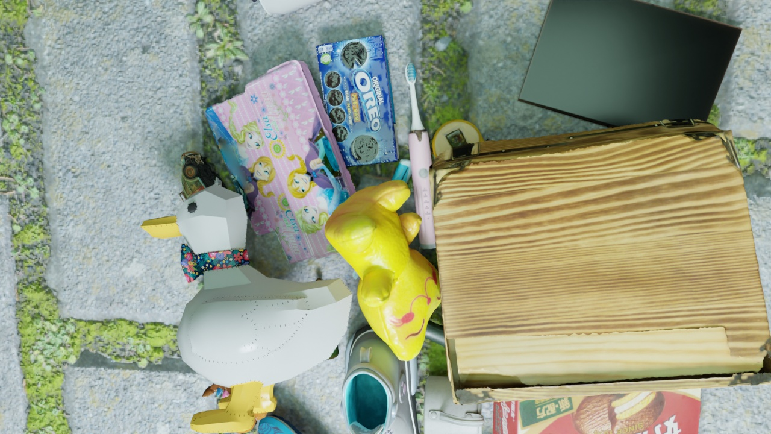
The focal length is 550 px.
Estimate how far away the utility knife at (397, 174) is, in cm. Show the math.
Edge pixels: (408, 159), (357, 279)
True size parallel to the image plane ≈ 16.5 cm
Apparent size = √((408 - 357)² + (279 - 159)²) = 130 px
Depth = focal length × true size / apparent size = 550 × 16.5 / 130 = 69.8 cm
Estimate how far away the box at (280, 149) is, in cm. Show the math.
Edge pixels: (252, 81), (325, 256)
True size parallel to the image plane ≈ 23.3 cm
Apparent size = √((325 - 252)² + (256 - 81)²) = 190 px
Depth = focal length × true size / apparent size = 550 × 23.3 / 190 = 67.4 cm
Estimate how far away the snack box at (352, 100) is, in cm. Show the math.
Edge pixels: (348, 40), (367, 165)
True size parallel to the image plane ≈ 15.3 cm
Apparent size = √((367 - 348)² + (165 - 40)²) = 126 px
Depth = focal length × true size / apparent size = 550 × 15.3 / 126 = 66.8 cm
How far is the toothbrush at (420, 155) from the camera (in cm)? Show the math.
Edge pixels: (412, 63), (428, 248)
True size parallel to the image plane ≈ 22.3 cm
Apparent size = √((428 - 412)² + (248 - 63)²) = 186 px
Depth = focal length × true size / apparent size = 550 × 22.3 / 186 = 65.9 cm
